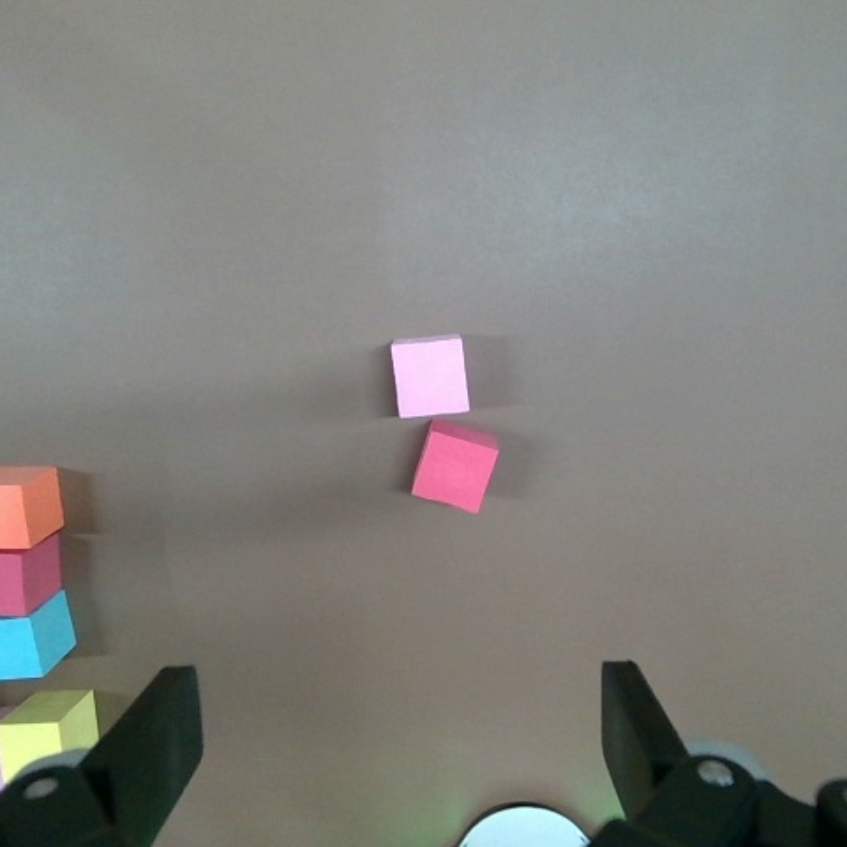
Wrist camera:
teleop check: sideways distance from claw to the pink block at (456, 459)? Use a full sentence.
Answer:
I need to move sideways to line up with the pink block at (456, 459), and the move is 0.9 in right.
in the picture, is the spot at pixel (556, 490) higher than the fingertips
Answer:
Yes.
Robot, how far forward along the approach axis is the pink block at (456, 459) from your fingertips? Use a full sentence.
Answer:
In the pointing direction, the distance still to close between the jaws and the pink block at (456, 459) is 16.5 in.
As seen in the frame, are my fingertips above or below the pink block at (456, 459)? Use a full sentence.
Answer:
In the frame, the fingertips are below the pink block at (456, 459).
